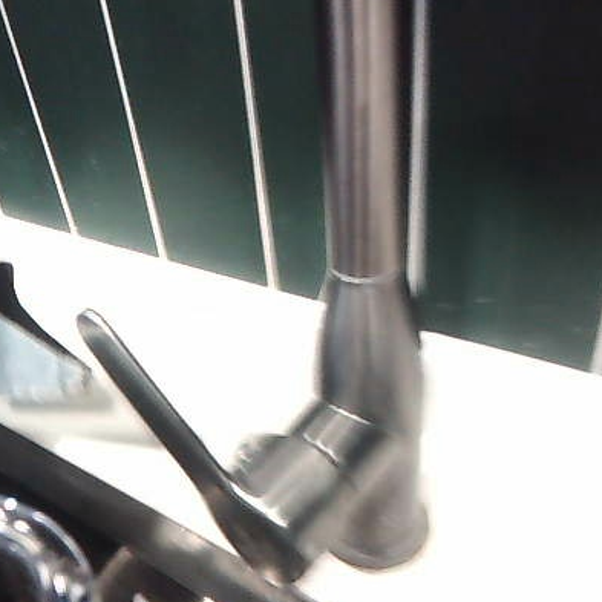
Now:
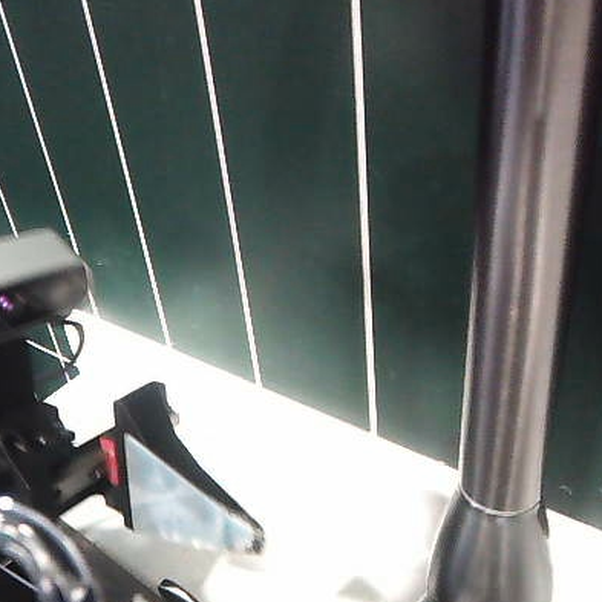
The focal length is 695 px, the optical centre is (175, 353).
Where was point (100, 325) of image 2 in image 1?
[6, 227]
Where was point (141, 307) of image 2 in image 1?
[43, 194]
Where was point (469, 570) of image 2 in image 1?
[345, 349]
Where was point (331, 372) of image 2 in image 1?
[229, 232]
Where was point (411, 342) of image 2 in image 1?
[298, 180]
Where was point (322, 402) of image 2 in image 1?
[223, 266]
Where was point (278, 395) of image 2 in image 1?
[182, 265]
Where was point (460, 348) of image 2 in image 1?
hidden
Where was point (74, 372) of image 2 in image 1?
out of view
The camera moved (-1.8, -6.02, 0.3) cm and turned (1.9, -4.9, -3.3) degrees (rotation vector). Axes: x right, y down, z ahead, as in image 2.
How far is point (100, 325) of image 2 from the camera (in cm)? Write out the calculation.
Match in image 1: (6, 227)
Lens distortion: small
Without the rotation = (6, 227) rotated by (-1.9, 4.9, 3.3) degrees = (75, 245)
Parallax in y = 245 - 325 = -80 px
Pixels from centre = 245 - 353 = -108 px
Depth = (focal length * move down - pixels from centre * move ahead) / parallax = (695 * (-6.02) - (-108) * 0.3) / (-80) = (-4183.9 - (-32.4)) / (-80) = -4151.5 / (-80) = 51.9 cm
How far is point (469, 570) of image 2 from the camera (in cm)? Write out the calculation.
Match in image 1: (345, 349)
Lens distortion: small
Without the rotation = (345, 349) rotated by (-1.9, 4.9, 3.3) degrees = (409, 384)
Parallax in y = 384 - 570 = -186 px
Pixels from centre = 384 - 353 = 31 px
Depth = (focal length * move down - pixels from centre * move ahead) / parallax = (695 * (-6.02) - 31 * 0.3) / (-186) = (-4183.9 - 9.3) / (-186) = -4193.2 / (-186) = 22.5 cm
